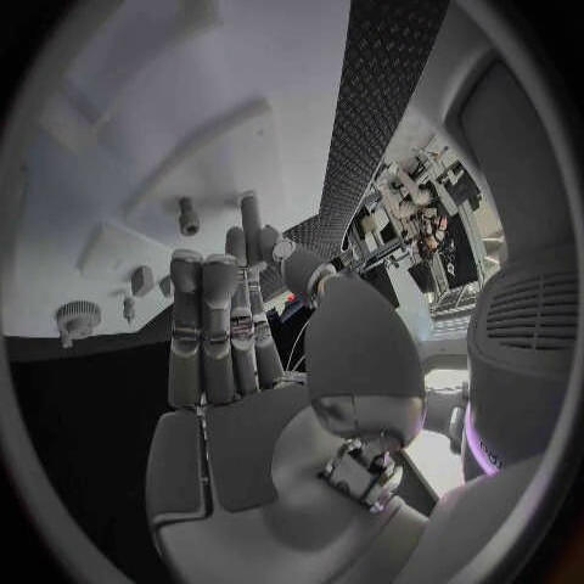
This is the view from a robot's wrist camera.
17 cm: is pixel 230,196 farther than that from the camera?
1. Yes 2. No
2
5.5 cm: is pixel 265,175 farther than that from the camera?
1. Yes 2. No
1
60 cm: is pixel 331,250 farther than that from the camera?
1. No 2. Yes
1
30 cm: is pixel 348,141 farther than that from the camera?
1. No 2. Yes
1
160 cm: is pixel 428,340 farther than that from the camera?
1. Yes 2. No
1
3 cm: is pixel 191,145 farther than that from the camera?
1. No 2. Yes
2
